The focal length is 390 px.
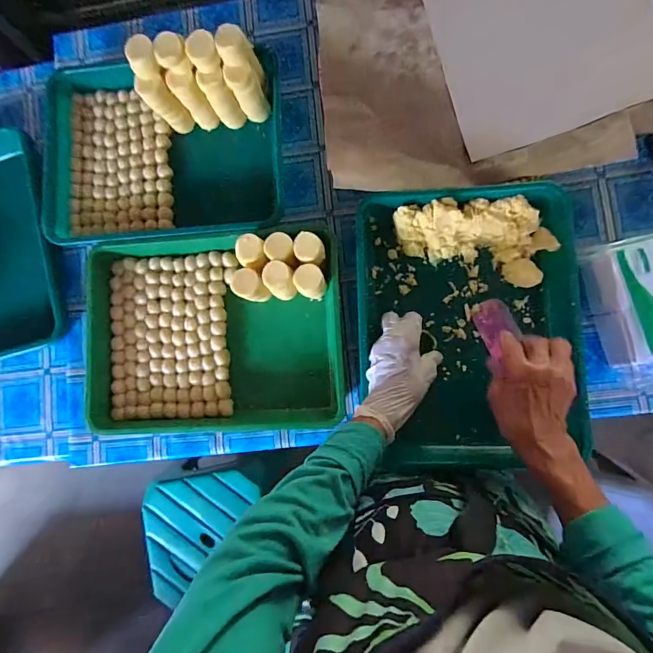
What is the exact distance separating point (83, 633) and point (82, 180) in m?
1.485

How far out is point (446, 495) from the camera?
0.398m

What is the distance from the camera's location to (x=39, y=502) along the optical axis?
142.1 cm

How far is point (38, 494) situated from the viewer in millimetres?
1421

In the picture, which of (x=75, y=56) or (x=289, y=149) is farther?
(x=75, y=56)

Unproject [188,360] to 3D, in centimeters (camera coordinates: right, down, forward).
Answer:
(-19.7, 4.8, 56.2)

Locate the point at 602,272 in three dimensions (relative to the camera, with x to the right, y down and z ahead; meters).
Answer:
(0.337, -0.066, 0.482)

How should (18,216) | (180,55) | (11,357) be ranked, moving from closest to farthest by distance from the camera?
(180,55), (11,357), (18,216)

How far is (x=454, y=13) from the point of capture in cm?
71.5

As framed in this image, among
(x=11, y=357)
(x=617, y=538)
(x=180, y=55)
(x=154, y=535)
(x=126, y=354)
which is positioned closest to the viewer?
(x=617, y=538)

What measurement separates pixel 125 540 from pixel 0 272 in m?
1.193

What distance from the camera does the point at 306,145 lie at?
570 millimetres

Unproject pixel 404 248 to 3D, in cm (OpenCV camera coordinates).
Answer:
(10.9, -10.8, 54.9)

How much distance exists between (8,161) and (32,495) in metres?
1.239

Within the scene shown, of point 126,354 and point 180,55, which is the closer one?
point 180,55

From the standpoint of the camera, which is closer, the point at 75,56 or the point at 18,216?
the point at 75,56

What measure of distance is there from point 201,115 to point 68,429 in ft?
1.674

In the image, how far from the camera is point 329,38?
0.563 meters

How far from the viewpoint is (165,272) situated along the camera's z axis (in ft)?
1.882

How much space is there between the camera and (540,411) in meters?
0.393

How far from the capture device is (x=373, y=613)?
214mm

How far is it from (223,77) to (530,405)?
0.535 meters

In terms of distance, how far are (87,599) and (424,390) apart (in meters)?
1.546
